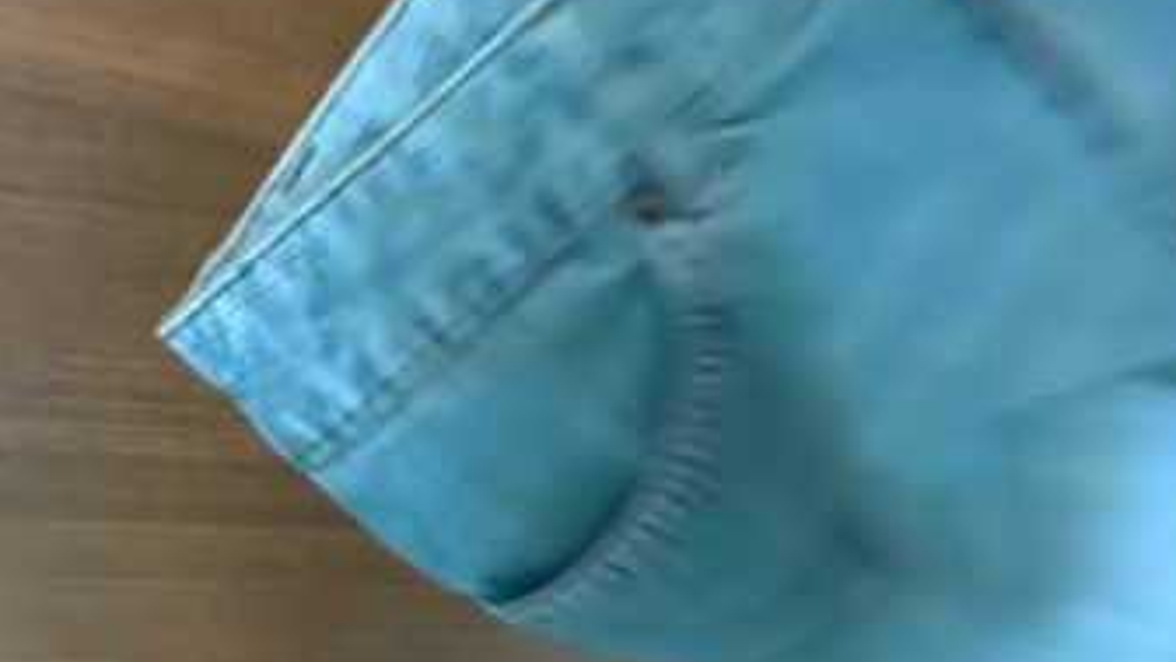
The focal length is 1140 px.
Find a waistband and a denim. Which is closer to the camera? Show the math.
Waistband: at (344, 292), depth: about 24.4 cm
Denim: at (834, 295), depth: about 28.2 cm
Compare the depths: 24.4 < 28.2
Closer: waistband
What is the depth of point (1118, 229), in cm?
30.7
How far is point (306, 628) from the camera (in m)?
0.26
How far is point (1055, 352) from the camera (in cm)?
30.6
